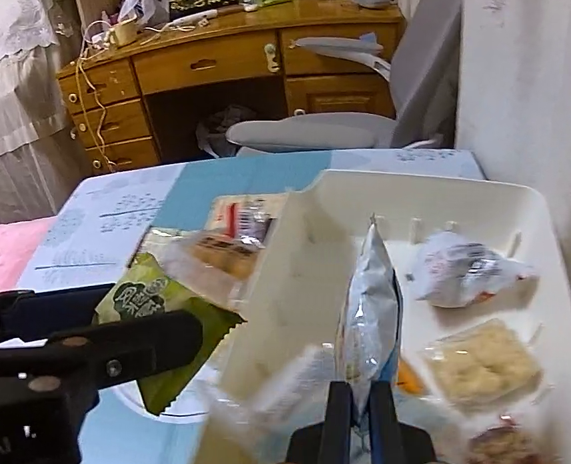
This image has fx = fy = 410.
Prompt: So how much further back is pixel (256, 253) than pixel (253, 329), then? In cm, please.
Response: Around 8.6 cm

Prompt: Pick the nearer of pixel (200, 121) and pixel (339, 147).
Response: Pixel (339, 147)

Prompt: Find the distance between pixel (33, 197) and the camera. In cm, please.
Response: Around 148.5 cm

Prompt: What is the distance between the camera and pixel (118, 390)? In cm, please.
Response: Around 35.0 cm

